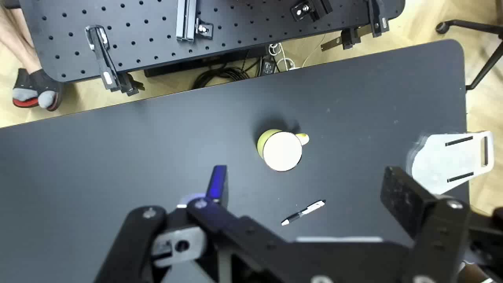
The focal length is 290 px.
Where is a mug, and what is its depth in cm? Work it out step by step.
Pixel: (280, 144)
Edge pixels: (257, 146), (301, 154)
Apparent size = √((301 - 257)² + (154 - 146)²) = 45 px
Real size ≈ 10.7 cm
Distance from the camera = focal length · real size / apparent size = 290 · 10.7 / 45 = 69.0 cm
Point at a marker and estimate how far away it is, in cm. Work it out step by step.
Pixel: (320, 203)
Edge pixels: (281, 224), (325, 200)
Apparent size = √((325 - 281)² + (224 - 200)²) = 50 px
Real size ≈ 14.0 cm
Distance from the camera = focal length · real size / apparent size = 290 · 14.0 / 50 = 81.2 cm
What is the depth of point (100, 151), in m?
0.668
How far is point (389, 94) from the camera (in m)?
0.793
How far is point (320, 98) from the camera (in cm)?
75.4
